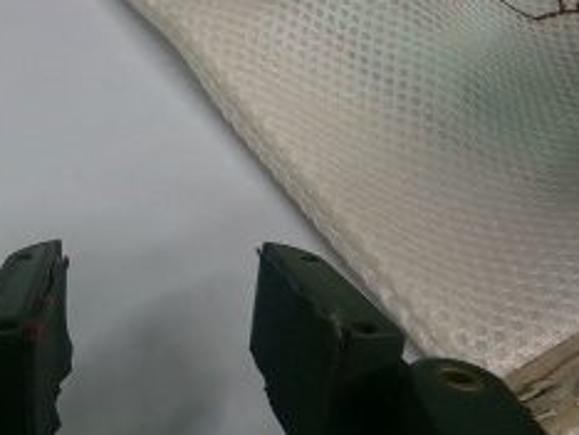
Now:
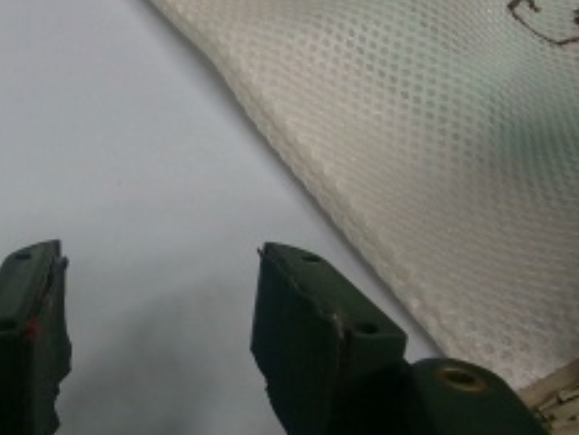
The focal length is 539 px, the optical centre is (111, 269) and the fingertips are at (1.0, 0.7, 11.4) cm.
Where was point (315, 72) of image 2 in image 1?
[282, 55]
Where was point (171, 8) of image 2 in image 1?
out of view
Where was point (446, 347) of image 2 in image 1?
[419, 338]
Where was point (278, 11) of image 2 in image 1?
out of view
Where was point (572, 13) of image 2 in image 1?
out of view
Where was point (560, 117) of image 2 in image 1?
[538, 94]
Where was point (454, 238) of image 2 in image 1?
[427, 224]
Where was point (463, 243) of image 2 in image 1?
[438, 229]
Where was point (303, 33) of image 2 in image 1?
[268, 14]
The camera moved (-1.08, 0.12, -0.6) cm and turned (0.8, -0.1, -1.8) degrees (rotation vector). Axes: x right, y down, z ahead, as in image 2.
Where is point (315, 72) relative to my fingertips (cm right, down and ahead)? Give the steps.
Match in image 1: (282, 55)
Lens distortion: small
With the camera's turn undone = (282, 55) rotated by (-0.8, 0.1, 1.8) degrees = (289, 69)
Parallax in x = 289 - 315 = -26 px
Pixels from centre = 289 - 111 = 178 px
Depth = (focal length · move right - pixels from centre · move ahead) / parallax = (539 · (-1.08) - 178 · (-0.6)) / (-26) = (-582.12 - (-106.8)) / (-26) = -475.32 / (-26) = 18.3 cm
Right of the camera = (x - centre x) · depth / focal length = (315 - 111) · 18.3 / 539 = 6.9 cm
Down from the camera = (y - centre y) · depth / focal length = (72 - 269) · 18.3 / 539 = -6.7 cm
Offset = (right, down, depth) - fingertips = (6.9, -6.7, 18.3) - (1.0, 0.7, 11.4) = (5.9, -7.4, 6.9) cm
Between the fingers? no
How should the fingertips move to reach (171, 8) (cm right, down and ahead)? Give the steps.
Match in image 1: out of view, so can't triangulate
Estimated depth ≈ 18.8 cm
Right of the camera = (x - centre x) · depth / focal length = (171 - 111) · 18.8 / 539 = 2.1 cm
Down from the camera = (y - centre y) · depth / focal length = (8 - 269) · 18.8 / 539 = -9.1 cm
Offset = (right, down, depth) - fingertips = (2.1, -9.1, 18.8) - (1.0, 0.7, 11.4) = (1.1, -9.8, 7.4) cm
Between the fingers? no
